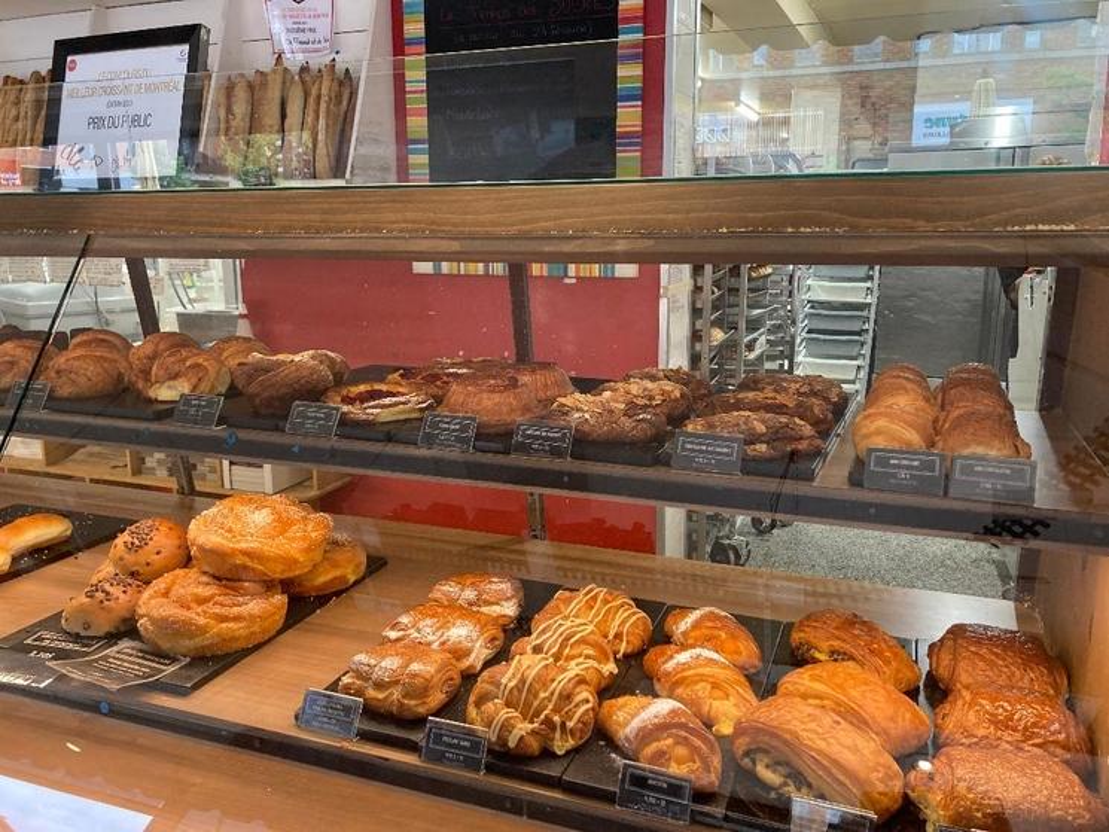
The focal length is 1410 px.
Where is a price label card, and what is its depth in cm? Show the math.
Pixel: (993, 480)
Opposite edges: (951, 477), (1035, 482)
Size in the image = √((1035 − 951)² + (482 − 477)²) = 84 px
True size ≈ 7.1 cm
Depth = focal length × true size / size in the image = 1410 × 7.1 / 84 = 119.2 cm
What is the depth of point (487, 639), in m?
1.457
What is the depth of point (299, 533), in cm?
157.3
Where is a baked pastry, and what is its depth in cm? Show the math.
Pixel: (816, 756)
Opposite edges: (737, 724), (902, 792)
Size in the image = √((902 − 737)² + (792 − 724)²) = 178 px
True size ≈ 15.2 cm
Depth = focal length × true size / size in the image = 1410 × 15.2 / 178 = 120.4 cm
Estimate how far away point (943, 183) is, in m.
1.071
